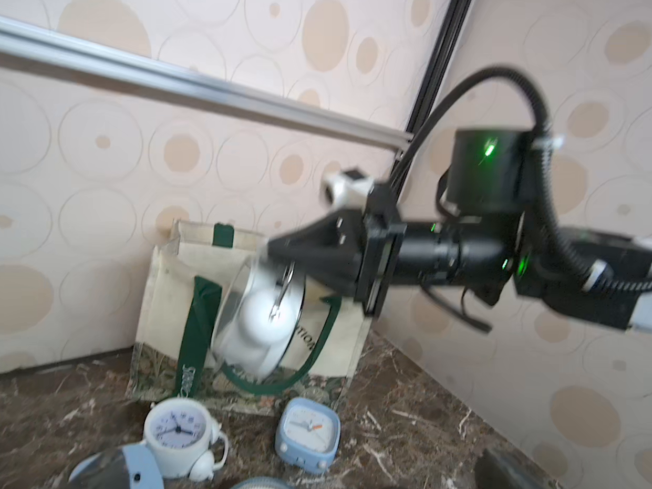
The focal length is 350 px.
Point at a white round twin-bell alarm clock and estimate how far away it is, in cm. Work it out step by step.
Pixel: (182, 428)
Edges: (166, 400), (206, 479)
Size in pixels = √((206 − 166)² + (479 − 400)²) = 89 px
Real size ≈ 11.2 cm
Distance = focal length × real size ÷ size in pixels = 350 × 11.2 ÷ 89 = 44.0 cm
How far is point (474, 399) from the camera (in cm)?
79.6
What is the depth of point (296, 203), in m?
0.76
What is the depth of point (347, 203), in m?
0.35
